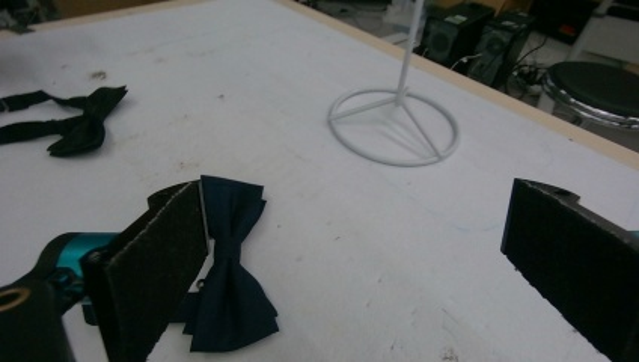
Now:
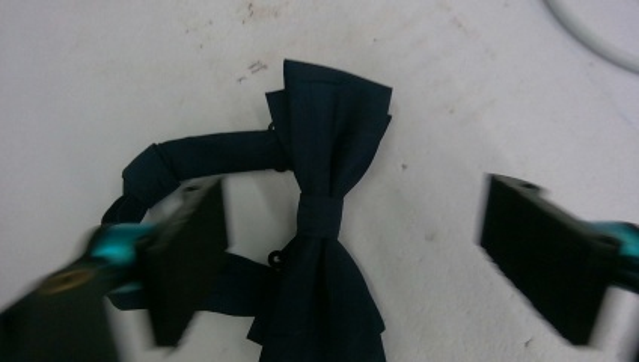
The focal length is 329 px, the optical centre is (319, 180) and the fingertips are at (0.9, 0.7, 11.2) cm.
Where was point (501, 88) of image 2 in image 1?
[327, 181]
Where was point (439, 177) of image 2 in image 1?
[300, 227]
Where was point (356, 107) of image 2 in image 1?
[243, 196]
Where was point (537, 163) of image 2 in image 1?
[353, 211]
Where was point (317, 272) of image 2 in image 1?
[227, 280]
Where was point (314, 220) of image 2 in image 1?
[223, 249]
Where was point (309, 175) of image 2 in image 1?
[218, 228]
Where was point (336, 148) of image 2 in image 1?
[234, 216]
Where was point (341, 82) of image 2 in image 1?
[233, 185]
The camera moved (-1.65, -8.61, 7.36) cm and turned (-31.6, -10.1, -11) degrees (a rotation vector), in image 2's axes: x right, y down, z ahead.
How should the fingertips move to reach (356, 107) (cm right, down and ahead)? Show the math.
Match in image 1: (243, 196)
Lens distortion: small
With the camera's turn undone = (243, 196) rotated by (31.6, 10.1, 11) degrees = (314, -10)
Disparity in y = -10 - 107 = -117 px
Pixels from centre = -10 - 180 = -190 px
Depth = (focal length × move down - pixels from centre × move ahead) / disparity = (329 × (-8.61) - (-190) × 7.36) / (-117) = (-2832.69 - (-1398.4)) / (-117) = -1434.29 / (-117) = 12.3 cm
Right of the camera = (x - centre x) × depth / focal length = (356 - 319) × 12.3 / 329 = 1.4 cm
Down from the camera = (y - centre y) × depth / focal length = (107 - 180) × 12.3 / 329 = -2.7 cm
Offset = (right, down, depth) - fingertips = (1.4, -2.7, 12.3) - (0.9, 0.7, 11.2) = (0.5, -3.4, 1.1) cm
Between the fingers? no
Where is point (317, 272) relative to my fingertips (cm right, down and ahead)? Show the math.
Match in image 1: (227, 280)
Lens distortion: small
With the camera's turn undone = (227, 280) rotated by (31.6, 10.1, 11) degrees = (289, 81)
Disparity in y = 81 - 272 = -191 px
Pixels from centre = 81 - 180 = -99 px
Depth = (focal length × move down - pixels from centre × move ahead) / disparity = (329 × (-8.61) - (-99) × 7.36) / (-191) = (-2832.69 - (-728.64)) / (-191) = -2104.05 / (-191) = 11.0 cm
Right of the camera = (x - centre x) × depth / focal length = (317 - 319) × 11.0 / 329 = -0.1 cm
Down from the camera = (y - centre y) × depth / focal length = (272 - 180) × 11.0 / 329 = 3.1 cm
Offset = (right, down, depth) - fingertips = (-0.1, 3.1, 11.0) - (0.9, 0.7, 11.2) = (-1.0, 2.4, -0.2) cm
Between the fingers? no
